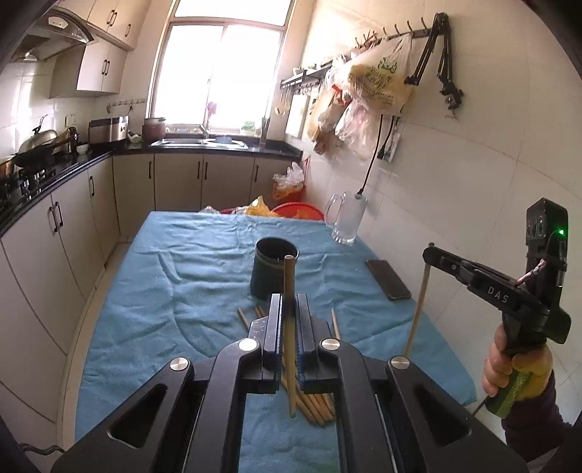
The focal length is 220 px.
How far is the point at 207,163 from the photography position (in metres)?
1.428

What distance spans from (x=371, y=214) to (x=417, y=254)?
28.8cm

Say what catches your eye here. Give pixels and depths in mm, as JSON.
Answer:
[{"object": "dark round holder cup", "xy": [273, 271], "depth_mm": 389}]

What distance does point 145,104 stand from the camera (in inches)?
55.68

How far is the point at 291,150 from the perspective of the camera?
5.686 ft

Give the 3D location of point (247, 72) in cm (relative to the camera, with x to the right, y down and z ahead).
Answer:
(-39.4, -159.3, 163.2)

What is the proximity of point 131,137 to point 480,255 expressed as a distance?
2309 mm

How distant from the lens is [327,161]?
4.000 feet

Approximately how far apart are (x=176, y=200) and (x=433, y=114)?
1.637 metres

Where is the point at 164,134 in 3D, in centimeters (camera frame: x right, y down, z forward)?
(-108.7, -94.4, 156.1)

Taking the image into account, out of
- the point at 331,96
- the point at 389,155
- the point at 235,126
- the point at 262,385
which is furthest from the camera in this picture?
the point at 235,126

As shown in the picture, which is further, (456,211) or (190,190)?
(190,190)

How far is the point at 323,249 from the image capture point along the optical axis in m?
0.648

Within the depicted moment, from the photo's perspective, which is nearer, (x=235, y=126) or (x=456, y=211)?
(x=456, y=211)

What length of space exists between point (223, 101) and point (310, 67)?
1.013 metres

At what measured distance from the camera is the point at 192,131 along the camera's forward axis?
173.8 centimetres

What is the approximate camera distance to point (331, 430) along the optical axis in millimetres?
221

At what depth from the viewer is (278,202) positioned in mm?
1506
